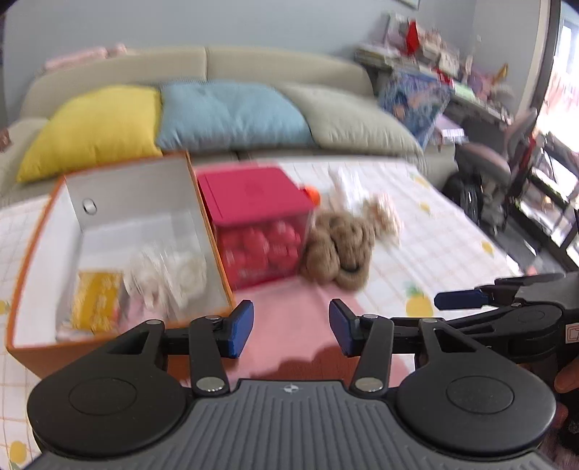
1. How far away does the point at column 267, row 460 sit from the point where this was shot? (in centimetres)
4
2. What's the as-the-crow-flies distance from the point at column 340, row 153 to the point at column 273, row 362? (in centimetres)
67
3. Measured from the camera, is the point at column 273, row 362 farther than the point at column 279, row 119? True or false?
false
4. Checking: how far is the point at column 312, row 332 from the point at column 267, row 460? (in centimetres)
29
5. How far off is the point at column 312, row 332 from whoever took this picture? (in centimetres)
32
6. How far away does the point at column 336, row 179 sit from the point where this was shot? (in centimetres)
50
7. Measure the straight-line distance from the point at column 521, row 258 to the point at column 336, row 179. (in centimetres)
197
